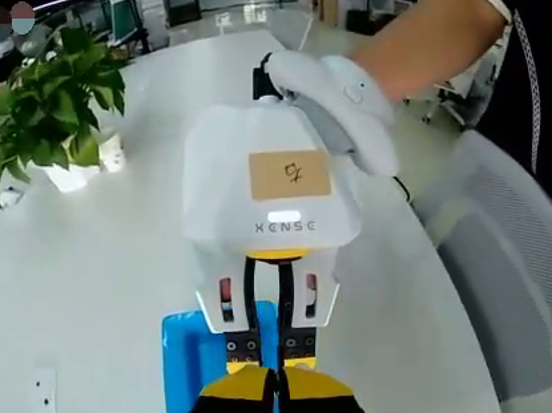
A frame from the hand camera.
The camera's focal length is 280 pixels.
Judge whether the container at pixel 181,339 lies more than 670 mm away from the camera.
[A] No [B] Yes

A

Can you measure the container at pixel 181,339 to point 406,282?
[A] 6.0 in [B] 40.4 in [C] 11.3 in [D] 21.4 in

C

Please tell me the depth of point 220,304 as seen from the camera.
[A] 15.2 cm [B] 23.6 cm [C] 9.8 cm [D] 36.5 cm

A

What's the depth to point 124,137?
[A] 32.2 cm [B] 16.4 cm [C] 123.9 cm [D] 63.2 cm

D

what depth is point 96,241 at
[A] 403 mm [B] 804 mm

A

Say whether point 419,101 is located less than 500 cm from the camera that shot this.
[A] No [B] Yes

B

